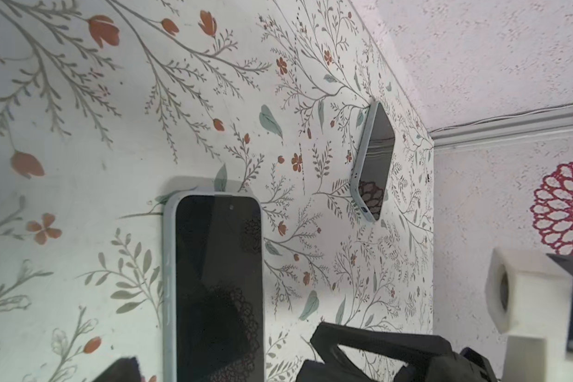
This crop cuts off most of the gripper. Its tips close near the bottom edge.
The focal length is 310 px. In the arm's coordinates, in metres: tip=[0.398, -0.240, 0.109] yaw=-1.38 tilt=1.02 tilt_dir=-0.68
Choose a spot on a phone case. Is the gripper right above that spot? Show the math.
Phone case: at (168, 307)
Spot straight below the gripper: (119, 322)
Offset right in the picture ~ 0.027 m
Offset up in the picture ~ 0.002 m
Picture right, in the arm's axes = (cos(yaw), sin(yaw)) = (cos(-1.38), sin(-1.38)) = (0.190, -0.982)
Picture up, in the arm's axes = (-sin(yaw), cos(yaw)) = (0.982, 0.190)
Move = offset right * picture right + offset up * picture up = 0.027 * (0.190, -0.982) + 0.002 * (0.982, 0.190) = (0.007, -0.026) m
Target = tip + move = (0.398, -0.240) + (0.007, -0.026) = (0.405, -0.266) m
Distance to move = sqrt(0.007**2 + (-0.026)**2) = 0.027 m
Lined up (within 0.02 m)? 0.027 >= 0.02, so no
